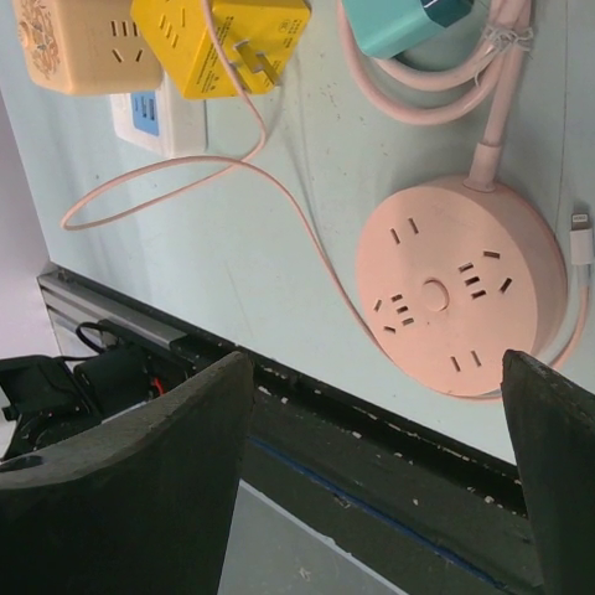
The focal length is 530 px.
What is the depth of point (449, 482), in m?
0.320
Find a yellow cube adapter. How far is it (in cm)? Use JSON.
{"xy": [259, 25], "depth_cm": 26.1}
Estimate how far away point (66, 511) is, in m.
0.060
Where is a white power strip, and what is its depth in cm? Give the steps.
Position in the image: (160, 120)
Edge pixels: (155, 91), (164, 156)
Size in the image = √((164 - 155)² + (156 - 91)²) = 66 px
Actual size ≈ 4.1 cm
Depth = focal length · actual size / size in the image = 530 · 4.1 / 66 = 32.9 cm
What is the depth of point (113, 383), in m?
0.521
